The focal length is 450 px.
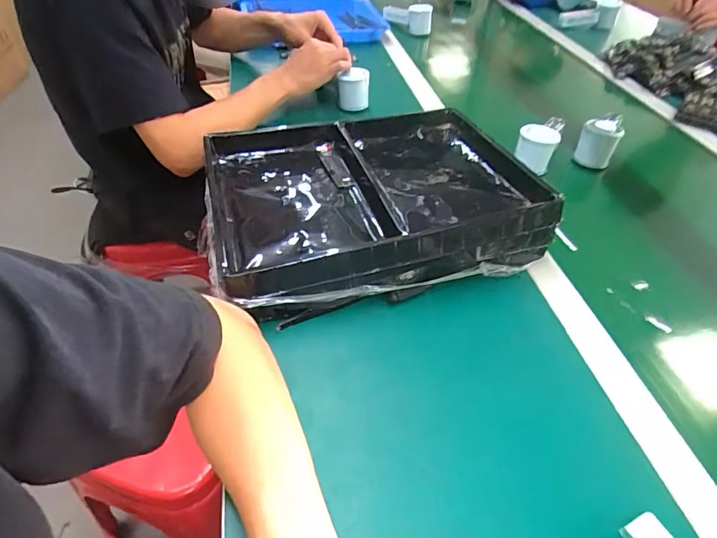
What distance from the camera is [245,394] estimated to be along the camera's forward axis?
342mm

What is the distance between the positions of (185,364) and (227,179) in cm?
33.0

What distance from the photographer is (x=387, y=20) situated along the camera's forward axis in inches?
46.55

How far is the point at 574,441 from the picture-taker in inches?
15.83

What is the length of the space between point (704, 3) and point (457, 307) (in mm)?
1208

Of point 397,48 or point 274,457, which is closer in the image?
point 274,457

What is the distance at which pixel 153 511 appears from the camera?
64.7cm

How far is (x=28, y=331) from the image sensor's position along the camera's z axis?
0.716 ft

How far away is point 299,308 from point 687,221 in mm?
1591

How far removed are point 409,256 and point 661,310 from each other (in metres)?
1.63

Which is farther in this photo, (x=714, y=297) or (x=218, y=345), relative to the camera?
(x=714, y=297)

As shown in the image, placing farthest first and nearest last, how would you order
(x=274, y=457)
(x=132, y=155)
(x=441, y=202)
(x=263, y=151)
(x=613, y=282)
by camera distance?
(x=613, y=282), (x=132, y=155), (x=263, y=151), (x=441, y=202), (x=274, y=457)

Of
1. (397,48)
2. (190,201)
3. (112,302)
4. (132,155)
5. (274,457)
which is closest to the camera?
(112,302)

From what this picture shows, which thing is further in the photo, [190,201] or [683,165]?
[683,165]

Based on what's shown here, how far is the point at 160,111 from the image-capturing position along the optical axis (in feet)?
2.16

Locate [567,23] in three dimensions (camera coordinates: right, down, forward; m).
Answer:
(0.562, -0.659, 1.215)

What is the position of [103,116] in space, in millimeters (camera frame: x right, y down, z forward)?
(-375, -224, 665)

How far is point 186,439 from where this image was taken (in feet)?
2.08

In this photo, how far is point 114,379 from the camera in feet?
0.90

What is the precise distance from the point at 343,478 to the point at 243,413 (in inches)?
3.81

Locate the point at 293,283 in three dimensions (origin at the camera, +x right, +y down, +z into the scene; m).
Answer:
(-0.063, 0.014, 0.439)

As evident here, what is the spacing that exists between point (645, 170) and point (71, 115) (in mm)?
1607

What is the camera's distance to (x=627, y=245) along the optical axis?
5.452ft
